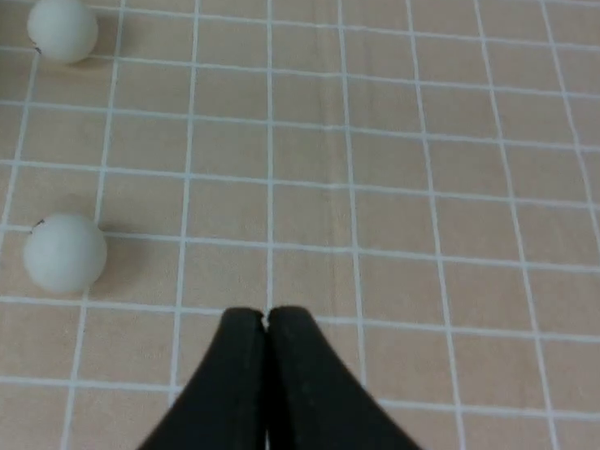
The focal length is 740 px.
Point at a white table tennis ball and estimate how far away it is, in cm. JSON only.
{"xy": [60, 21], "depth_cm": 42.4}
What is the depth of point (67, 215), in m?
0.365
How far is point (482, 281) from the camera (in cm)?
40.8
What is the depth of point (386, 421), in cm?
8.2
